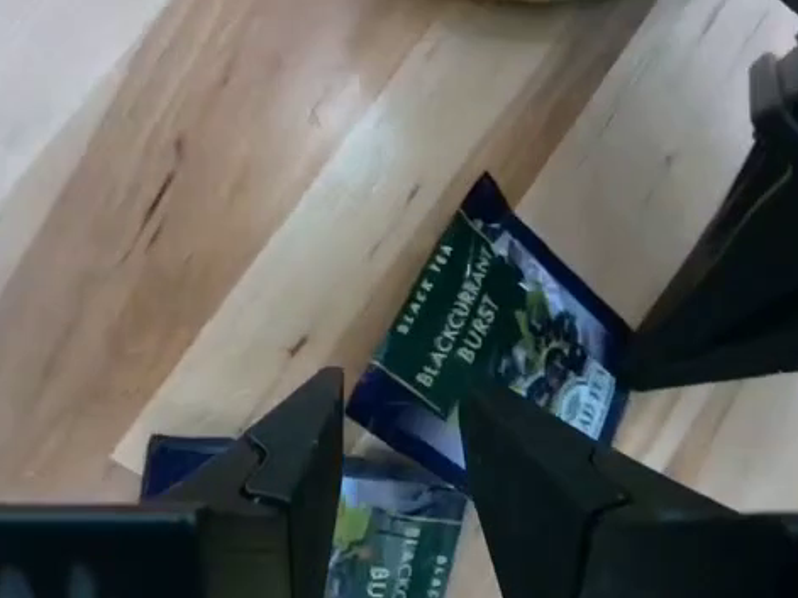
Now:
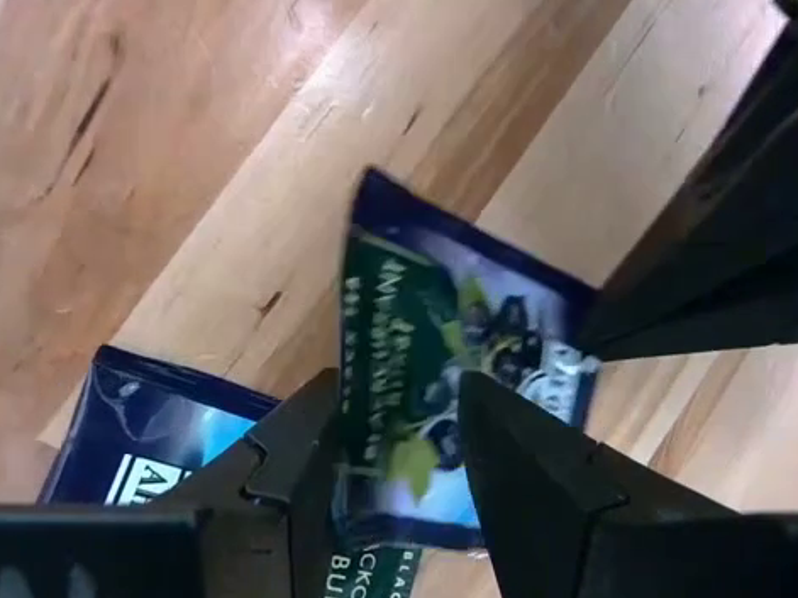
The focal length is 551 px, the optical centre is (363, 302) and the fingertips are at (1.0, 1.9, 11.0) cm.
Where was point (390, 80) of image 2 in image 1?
[392, 165]
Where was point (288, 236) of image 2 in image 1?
[311, 291]
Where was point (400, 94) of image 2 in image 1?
[401, 175]
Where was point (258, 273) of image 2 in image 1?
[287, 322]
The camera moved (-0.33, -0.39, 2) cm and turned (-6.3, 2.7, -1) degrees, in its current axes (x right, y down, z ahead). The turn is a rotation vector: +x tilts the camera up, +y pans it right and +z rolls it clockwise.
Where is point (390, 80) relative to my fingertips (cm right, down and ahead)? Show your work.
Same point in image 1: (392, 165)
Lens distortion: small
Without the rotation = (392, 165) rotated by (6.3, -2.7, 1) degrees = (370, 99)
Shift in x = 370 - 390 = -20 px
Pixels from centre = 370 - 363 = 7 px
Depth = (focal length * move right - pixels from centre * move ahead) / shift = (551 * (-0.33) - 7 * 2) / (-20) = (-181.83 - 14) / (-20) = -195.83 / (-20) = 9.8 cm
Right of the camera = (x - centre x) * depth / focal length = (390 - 363) * 9.8 / 551 = 0.5 cm
Down from the camera = (y - centre y) * depth / focal length = (80 - 302) * 9.8 / 551 = -3.9 cm
From the fingertips = (right, down, depth) - fingertips = (0.5, -3.9, 9.8) - (1.0, 1.9, 11.0) = (-0.5, -5.8, -1.2) cm
If I closed now, would that point be between the fingertips? no
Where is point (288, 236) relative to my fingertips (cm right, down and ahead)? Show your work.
Same point in image 1: (311, 291)
Lens distortion: small
Without the rotation = (311, 291) rotated by (6.3, -2.7, 1) degrees = (285, 229)
Shift in y = 229 - 236 = -7 px, too small to triangulate
Estimated depth ≈ 9.7 cm
Right of the camera = (x - centre x) * depth / focal length = (288 - 363) * 9.7 / 551 = -1.3 cm
Down from the camera = (y - centre y) * depth / focal length = (236 - 302) * 9.7 / 551 = -1.2 cm
From the fingertips = (right, down, depth) - fingertips = (-1.3, -1.2, 9.7) - (1.0, 1.9, 11.0) = (-2.3, -3.1, -1.3) cm
If I closed now, would that point be between the fingertips? no
